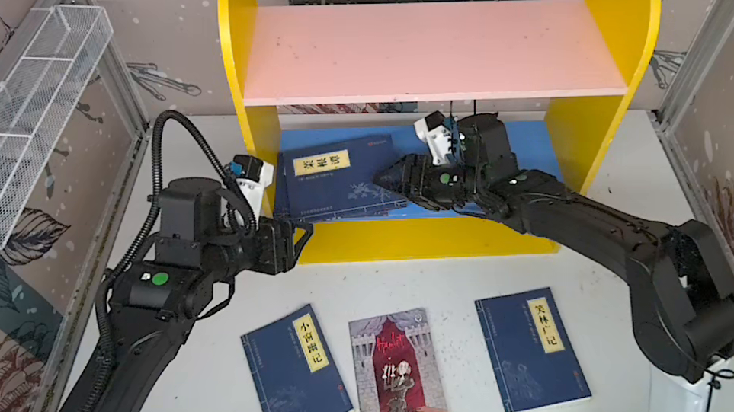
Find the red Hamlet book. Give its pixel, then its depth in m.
(401, 397), 0.839 m
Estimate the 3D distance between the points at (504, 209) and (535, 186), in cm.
4.8
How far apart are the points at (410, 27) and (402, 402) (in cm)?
55.5
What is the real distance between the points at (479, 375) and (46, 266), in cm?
74.5
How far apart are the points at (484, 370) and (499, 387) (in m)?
0.034
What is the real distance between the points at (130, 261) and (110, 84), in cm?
70.0
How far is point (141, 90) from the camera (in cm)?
121.2
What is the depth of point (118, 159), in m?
1.209
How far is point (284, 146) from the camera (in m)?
1.006
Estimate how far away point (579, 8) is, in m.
0.819
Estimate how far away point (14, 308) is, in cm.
86.1
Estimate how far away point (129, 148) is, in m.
1.240
